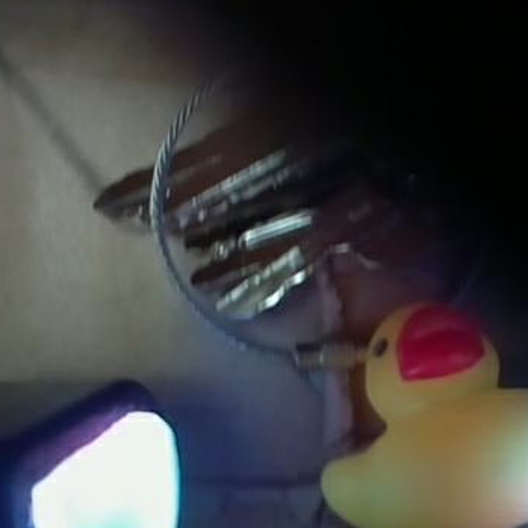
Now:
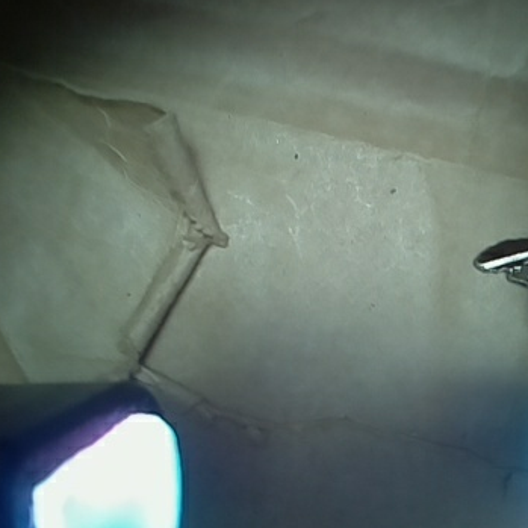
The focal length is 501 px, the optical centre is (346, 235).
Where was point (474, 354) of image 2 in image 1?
[107, 333]
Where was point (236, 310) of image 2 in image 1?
out of view
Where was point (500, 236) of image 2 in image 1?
[131, 167]
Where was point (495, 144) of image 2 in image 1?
[115, 39]
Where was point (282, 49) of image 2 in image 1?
out of view
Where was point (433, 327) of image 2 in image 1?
[45, 303]
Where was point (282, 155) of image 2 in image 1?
out of view
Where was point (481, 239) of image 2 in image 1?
[105, 174]
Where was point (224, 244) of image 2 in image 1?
out of view
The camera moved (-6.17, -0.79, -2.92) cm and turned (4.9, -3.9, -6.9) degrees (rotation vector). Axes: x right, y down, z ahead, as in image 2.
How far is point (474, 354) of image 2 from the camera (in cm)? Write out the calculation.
Match in image 1: (107, 333)
Lens distortion: small
Corrected for the turn = (107, 333) rotated by (-4.9, 3.9, 6.9) degrees = (131, 347)
Disparity in x = 131 − 474 = -343 px
Pixels from centre = 131 − 346 = -215 px
Depth = (focal length × move right − pixels from centre × move ahead) / disparity = (501 × (-6.17) − (-215) × (-2.92)) / (-343) = (-3091.17 − 627.8) / (-343) = -3718.97 / (-343) = 10.8 cm
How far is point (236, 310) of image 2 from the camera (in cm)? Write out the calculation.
Match in image 1: out of view, so can't triangulate
Depth by eye ≈ 10.4 cm
